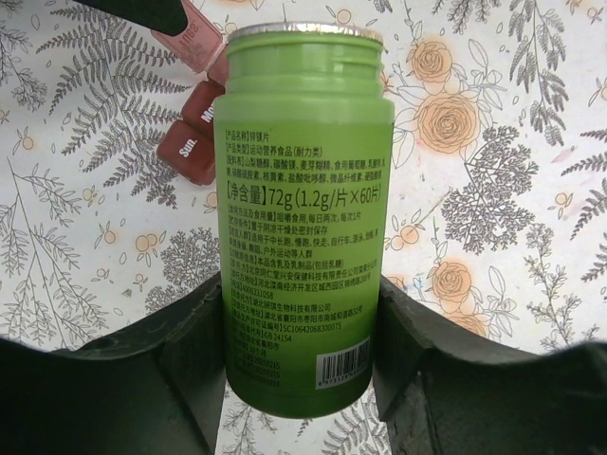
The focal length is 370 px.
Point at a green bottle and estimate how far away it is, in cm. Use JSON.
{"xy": [304, 118], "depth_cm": 8.1}
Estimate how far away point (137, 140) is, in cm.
25.5
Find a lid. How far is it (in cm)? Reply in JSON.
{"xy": [317, 27], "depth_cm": 8.0}
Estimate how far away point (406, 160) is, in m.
0.25
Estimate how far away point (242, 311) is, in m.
0.10
